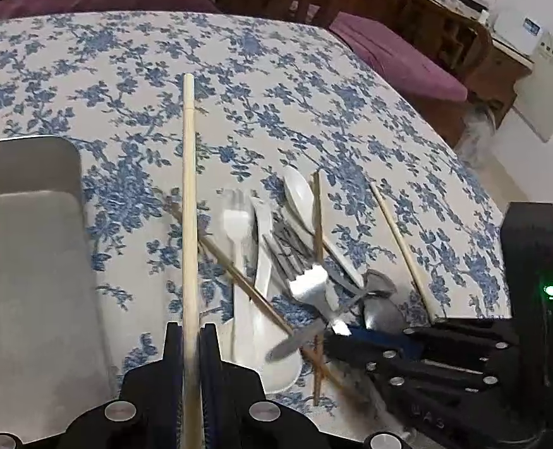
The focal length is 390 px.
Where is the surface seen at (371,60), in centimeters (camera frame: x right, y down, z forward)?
(27.2, -43.6, 96.4)

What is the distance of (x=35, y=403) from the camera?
0.555 feet

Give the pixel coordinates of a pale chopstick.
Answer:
(189, 214)

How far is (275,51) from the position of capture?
1.894 feet

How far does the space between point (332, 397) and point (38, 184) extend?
264 millimetres

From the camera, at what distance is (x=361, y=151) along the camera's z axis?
0.445 meters

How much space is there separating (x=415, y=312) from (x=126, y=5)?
99.0 cm

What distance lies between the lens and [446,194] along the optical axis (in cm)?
45.1

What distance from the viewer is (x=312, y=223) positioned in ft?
1.090

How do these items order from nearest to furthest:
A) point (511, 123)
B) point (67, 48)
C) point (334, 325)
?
point (334, 325) < point (67, 48) < point (511, 123)

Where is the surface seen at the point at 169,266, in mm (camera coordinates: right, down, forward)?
(-74, 29, 262)

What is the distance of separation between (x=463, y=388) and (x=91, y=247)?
0.250 metres

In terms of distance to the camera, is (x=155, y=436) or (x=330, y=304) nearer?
(x=155, y=436)

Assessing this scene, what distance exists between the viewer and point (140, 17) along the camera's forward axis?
549mm

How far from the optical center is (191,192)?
0.175 m

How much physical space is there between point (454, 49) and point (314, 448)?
4.906 feet

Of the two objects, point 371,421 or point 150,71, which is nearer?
point 371,421

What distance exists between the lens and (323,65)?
0.594 m
